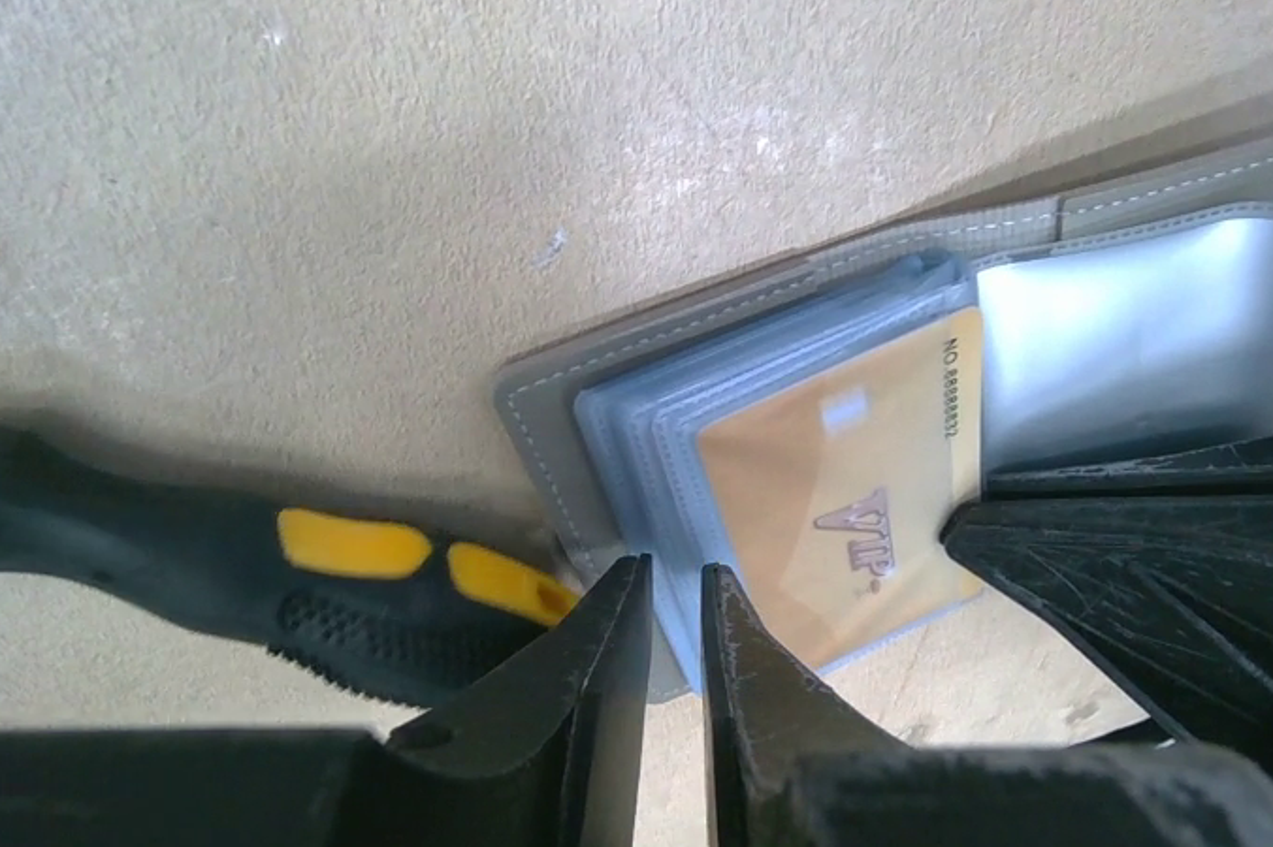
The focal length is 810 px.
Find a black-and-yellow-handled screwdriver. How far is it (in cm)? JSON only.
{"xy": [386, 605], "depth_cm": 12.8}
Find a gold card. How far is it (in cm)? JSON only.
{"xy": [842, 463], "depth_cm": 15.3}
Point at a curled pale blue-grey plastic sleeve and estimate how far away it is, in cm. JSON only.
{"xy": [1147, 332], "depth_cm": 16.4}
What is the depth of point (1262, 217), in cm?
15.4
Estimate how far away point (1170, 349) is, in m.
0.168
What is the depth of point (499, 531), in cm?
15.5
